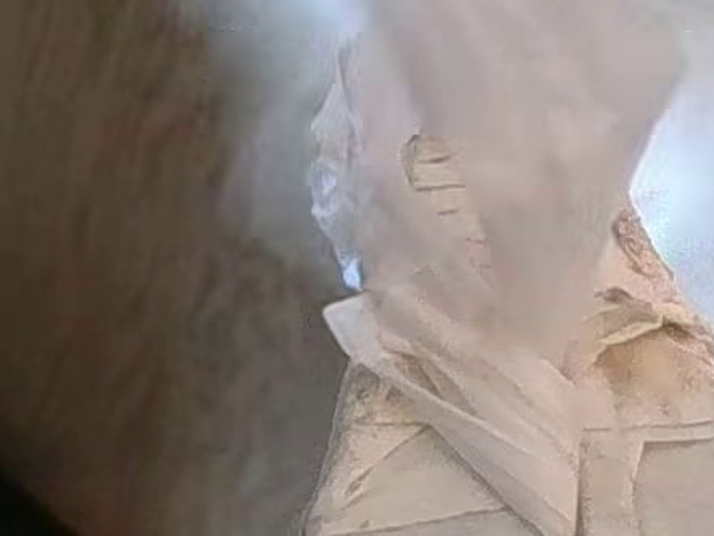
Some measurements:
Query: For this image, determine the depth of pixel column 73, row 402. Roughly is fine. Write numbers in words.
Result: Seventy-eight centimetres
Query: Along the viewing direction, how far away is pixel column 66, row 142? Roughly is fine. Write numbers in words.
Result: Seventy-five centimetres
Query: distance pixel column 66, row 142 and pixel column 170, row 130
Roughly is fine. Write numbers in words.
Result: Eight centimetres
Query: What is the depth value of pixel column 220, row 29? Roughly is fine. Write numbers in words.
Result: Seventy-three centimetres
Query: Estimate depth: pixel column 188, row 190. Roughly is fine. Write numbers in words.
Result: Seventy-five centimetres
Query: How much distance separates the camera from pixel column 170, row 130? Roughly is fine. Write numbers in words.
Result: Seventy-four centimetres
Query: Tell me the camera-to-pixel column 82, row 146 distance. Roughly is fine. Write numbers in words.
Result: Seventy-five centimetres
